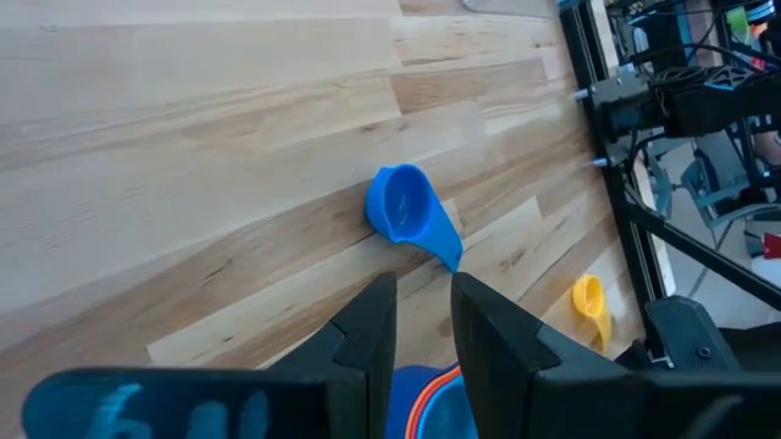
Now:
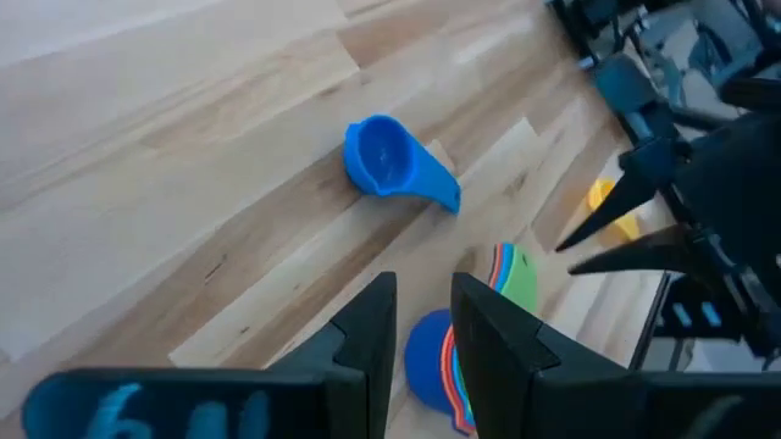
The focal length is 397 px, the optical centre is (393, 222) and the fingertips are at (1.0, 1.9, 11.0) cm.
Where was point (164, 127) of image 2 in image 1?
[207, 122]
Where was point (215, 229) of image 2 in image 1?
[229, 232]
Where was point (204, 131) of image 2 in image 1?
[244, 135]
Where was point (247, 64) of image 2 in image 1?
[302, 82]
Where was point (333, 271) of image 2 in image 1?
[327, 301]
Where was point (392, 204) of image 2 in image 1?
[397, 250]
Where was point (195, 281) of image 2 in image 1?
[196, 278]
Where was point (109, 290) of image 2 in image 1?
[111, 267]
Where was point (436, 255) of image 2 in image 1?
[425, 309]
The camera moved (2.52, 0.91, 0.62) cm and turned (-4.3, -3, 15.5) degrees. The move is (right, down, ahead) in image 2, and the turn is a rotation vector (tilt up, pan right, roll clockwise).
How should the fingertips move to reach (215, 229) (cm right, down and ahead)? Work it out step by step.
Same point in image 1: (229, 232)
Lens distortion: small
Without the rotation = (229, 232) rotated by (4.3, 3, -15.5) degrees = (257, 242)
Disparity in x = 257 - 215 = 42 px
Pixels from centre = 257 - 393 = -136 px
Depth = (focal length * move right - pixels from centre * move ahead) / disparity = (397 * 2.52 - (-136) * 0.62) / 42 = (1000.44 - (-84.32)) / 42 = 1084.76 / 42 = 25.8 cm
Right of the camera = (x - centre x) * depth / focal length = (215 - 393) * 25.8 / 397 = -11.6 cm
Down from the camera = (y - centre y) * depth / focal length = (229 - 222) * 25.8 / 397 = 0.5 cm
From the fingertips = (right, down, depth) - fingertips = (-11.6, 0.5, 25.8) - (1.0, 1.9, 11.0) = (-12.6, -1.4, 14.8) cm
Between the fingers? no
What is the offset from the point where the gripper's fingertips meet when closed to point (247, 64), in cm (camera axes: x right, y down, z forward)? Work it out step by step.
Same point in image 1: (302, 82)
Lens distortion: small
Without the rotation = (302, 82) rotated by (4.3, 3, -15.5) degrees = (283, 77)
Disparity in x = 283 - 247 = 36 px
Pixels from centre = 283 - 393 = -110 px
Depth = (focal length * move right - pixels from centre * move ahead) / disparity = (397 * 2.52 - (-110) * 0.62) / 36 = (1000.44 - (-68.2)) / 36 = 1068.64 / 36 = 29.7 cm
Right of the camera ~ -11.0 cm
Down from the camera ~ -12.0 cm
From the fingertips = (right, down, depth) - fingertips = (-11.0, -12.0, 29.7) - (1.0, 1.9, 11.0) = (-12.0, -13.9, 18.7) cm
Between the fingers? no
